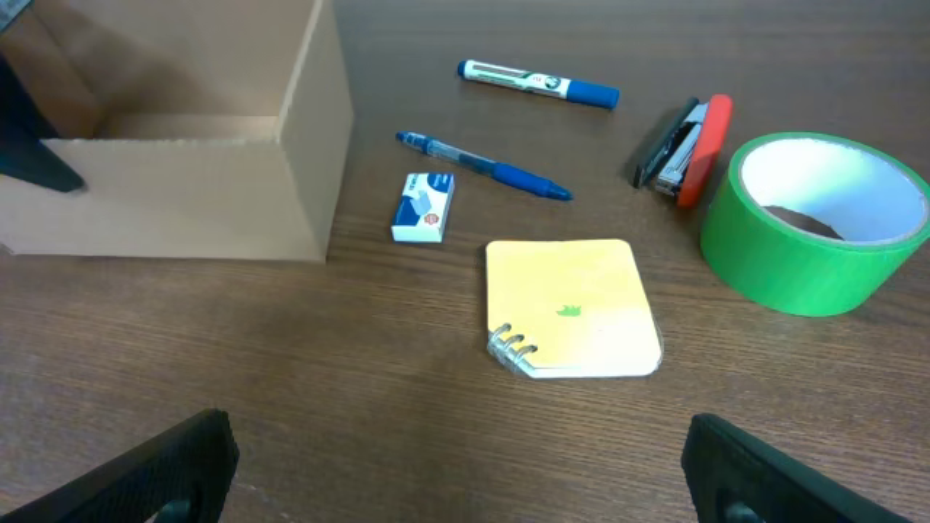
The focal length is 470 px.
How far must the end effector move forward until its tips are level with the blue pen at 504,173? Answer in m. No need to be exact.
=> 0.24
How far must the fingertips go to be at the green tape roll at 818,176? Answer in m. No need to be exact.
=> 0.28
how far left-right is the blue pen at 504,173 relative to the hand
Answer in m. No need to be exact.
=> 0.03 to the right
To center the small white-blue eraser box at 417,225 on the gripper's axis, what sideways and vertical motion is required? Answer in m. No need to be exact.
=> 0.03 to the left / 0.03 down
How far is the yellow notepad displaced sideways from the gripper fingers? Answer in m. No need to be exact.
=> 0.05 to the right
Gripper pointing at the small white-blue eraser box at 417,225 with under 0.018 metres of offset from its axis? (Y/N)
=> N
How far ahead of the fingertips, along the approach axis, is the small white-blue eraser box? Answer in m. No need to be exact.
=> 0.20
